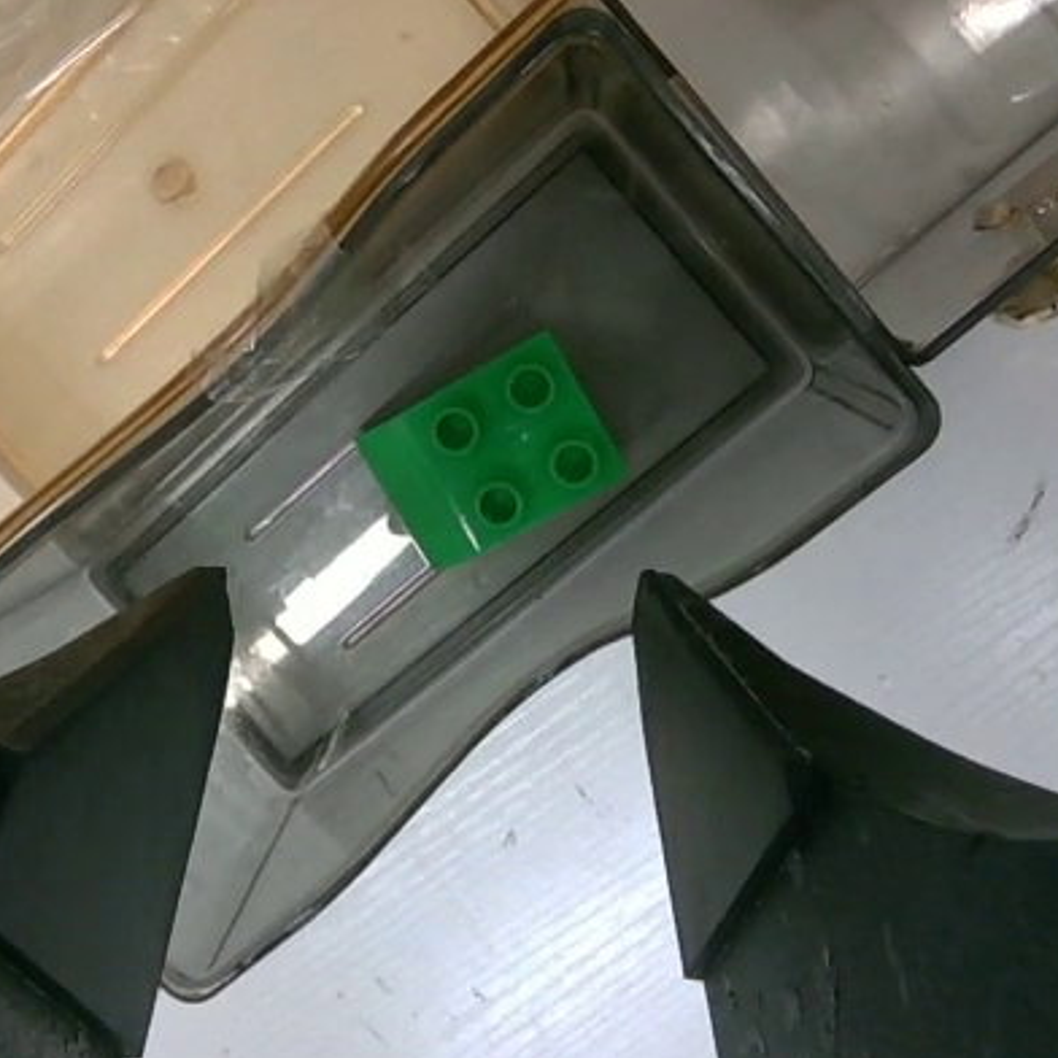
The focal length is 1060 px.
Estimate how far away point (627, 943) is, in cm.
24.2
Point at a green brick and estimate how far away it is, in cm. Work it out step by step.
Location: (508, 449)
Edges: (451, 383), (534, 528)
Size in the image = √((534 - 451)² + (528 - 383)²) = 167 px
Real size ≈ 3.2 cm
Depth = focal length × real size / size in the image = 1060 × 3.2 / 167 = 20.3 cm
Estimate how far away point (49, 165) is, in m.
0.224
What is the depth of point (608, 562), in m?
0.224
